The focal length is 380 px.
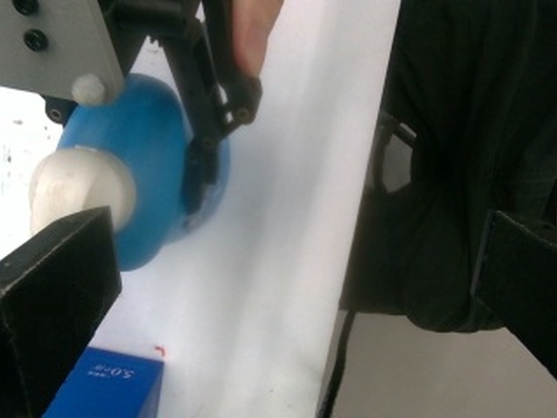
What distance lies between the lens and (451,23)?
1.275 feet

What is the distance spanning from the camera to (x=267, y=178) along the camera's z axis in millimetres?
310

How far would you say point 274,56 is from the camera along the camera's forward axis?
0.976 ft

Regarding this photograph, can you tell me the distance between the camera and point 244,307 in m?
0.324

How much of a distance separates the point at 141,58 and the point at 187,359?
0.257 m

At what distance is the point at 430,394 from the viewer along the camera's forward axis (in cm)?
105.9

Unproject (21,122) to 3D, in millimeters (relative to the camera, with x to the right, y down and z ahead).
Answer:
(-212, -71, 298)

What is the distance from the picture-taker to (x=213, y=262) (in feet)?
1.044

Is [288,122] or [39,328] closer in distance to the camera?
[39,328]

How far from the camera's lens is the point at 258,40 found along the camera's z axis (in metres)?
0.131

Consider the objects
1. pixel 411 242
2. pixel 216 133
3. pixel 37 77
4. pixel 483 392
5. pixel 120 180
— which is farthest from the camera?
pixel 483 392

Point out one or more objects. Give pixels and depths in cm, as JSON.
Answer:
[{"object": "cap", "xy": [75, 187], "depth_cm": 11.2}]

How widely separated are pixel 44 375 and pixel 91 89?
60 millimetres

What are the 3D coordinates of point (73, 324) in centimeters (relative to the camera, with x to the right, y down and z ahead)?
(-4.0, 2.3, 7.2)

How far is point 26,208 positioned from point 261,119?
0.212 m

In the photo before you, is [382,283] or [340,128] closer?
[340,128]

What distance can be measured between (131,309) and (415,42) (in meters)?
0.387

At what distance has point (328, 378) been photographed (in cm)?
36.3
